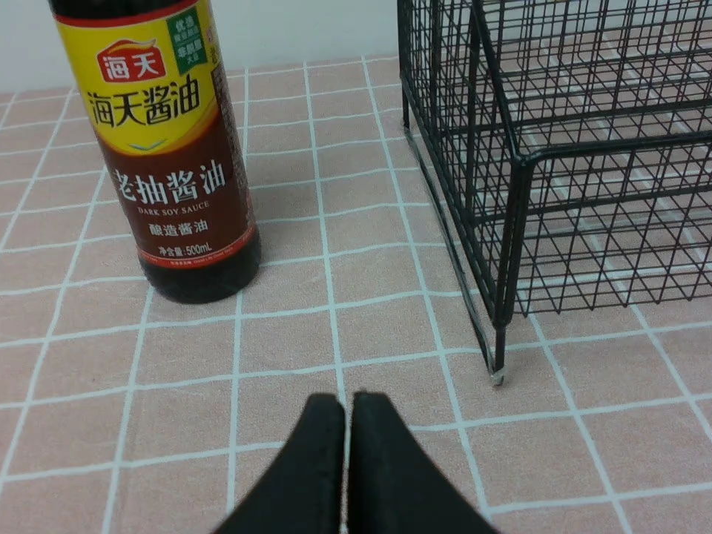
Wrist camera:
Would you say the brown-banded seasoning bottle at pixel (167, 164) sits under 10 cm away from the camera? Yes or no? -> no
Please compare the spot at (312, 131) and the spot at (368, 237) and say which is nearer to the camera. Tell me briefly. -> The spot at (368, 237), I think.
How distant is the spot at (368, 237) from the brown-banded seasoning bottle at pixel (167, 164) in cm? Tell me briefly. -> ~14.3 cm
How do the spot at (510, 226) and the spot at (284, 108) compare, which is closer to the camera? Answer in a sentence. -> The spot at (510, 226) is closer.
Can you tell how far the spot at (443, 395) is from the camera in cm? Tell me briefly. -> 31.9 cm from the camera.
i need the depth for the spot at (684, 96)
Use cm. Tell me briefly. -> Depth: 50.5 cm.
